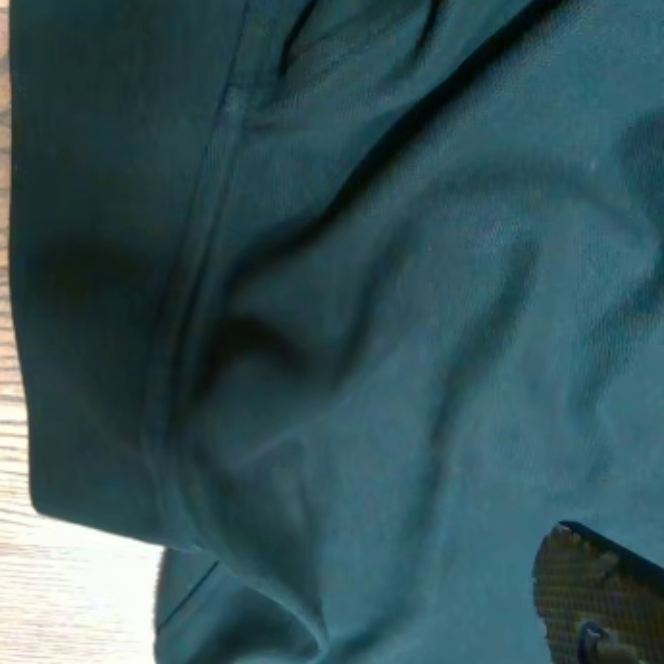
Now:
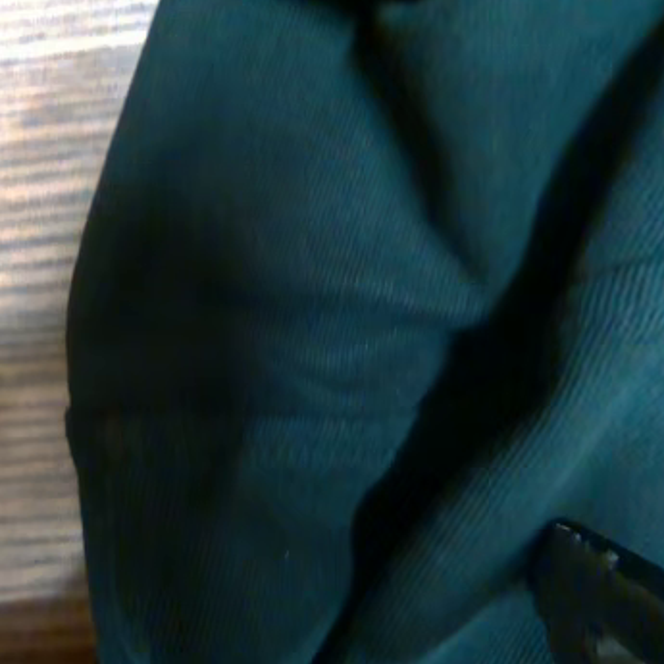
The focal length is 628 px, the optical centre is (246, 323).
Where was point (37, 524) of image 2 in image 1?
out of view
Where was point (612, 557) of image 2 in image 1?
on the gripper
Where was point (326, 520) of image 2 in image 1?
out of view
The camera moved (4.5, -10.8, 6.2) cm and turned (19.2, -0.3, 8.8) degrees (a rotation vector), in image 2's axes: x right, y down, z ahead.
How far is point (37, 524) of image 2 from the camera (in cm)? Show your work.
Match in image 1: out of view, so can't triangulate
Depth by eye ≈ 11.6 cm
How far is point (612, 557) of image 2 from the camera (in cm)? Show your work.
Match in image 1: it moves with the camera, so can't triangulate
Depth by eye ≈ 7.8 cm
